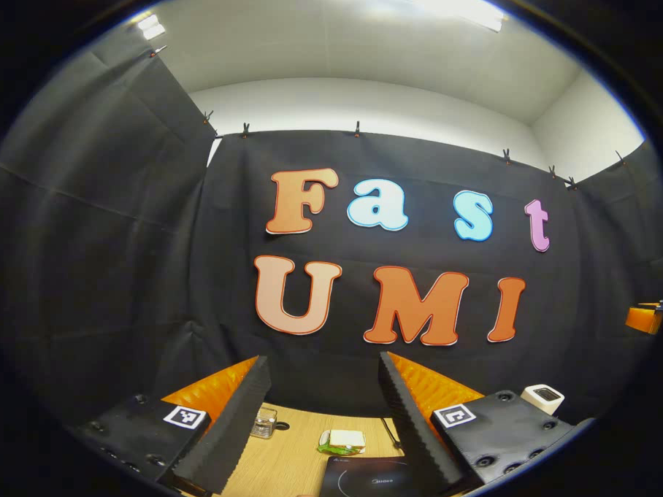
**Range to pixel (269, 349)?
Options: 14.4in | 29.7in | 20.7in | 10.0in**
29.7in

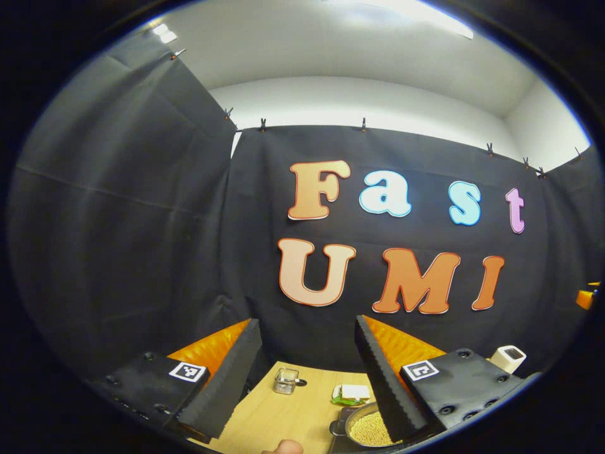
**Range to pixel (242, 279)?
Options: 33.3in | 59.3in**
33.3in

